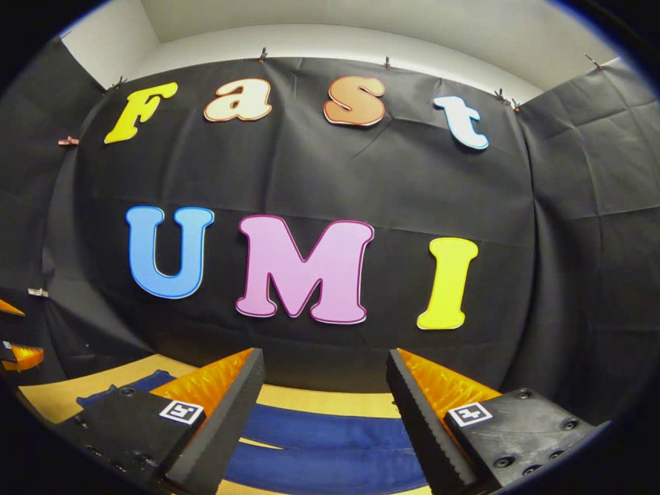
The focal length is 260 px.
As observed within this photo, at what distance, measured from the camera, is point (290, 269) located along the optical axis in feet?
1.986

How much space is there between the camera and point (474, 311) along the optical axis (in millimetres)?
612

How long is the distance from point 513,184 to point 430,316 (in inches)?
21.82

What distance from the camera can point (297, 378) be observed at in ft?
2.020

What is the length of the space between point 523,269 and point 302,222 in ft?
2.300

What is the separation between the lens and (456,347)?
607mm

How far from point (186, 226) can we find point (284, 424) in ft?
2.062

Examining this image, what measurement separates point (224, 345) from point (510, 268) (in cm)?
88.1

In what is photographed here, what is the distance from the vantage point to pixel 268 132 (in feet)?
2.056

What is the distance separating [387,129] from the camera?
639mm

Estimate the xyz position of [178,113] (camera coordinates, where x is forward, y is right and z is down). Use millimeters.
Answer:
(611, -505, -510)

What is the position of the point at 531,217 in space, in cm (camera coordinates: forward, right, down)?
(63.3, 67.3, -11.1)

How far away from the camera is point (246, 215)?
61.7cm

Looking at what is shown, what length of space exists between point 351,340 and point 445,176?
0.569m

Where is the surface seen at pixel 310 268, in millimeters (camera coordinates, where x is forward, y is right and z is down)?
(605, -47, 57)

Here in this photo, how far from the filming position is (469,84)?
0.696m

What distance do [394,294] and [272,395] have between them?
0.477 m

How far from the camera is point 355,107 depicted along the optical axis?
64.8 centimetres
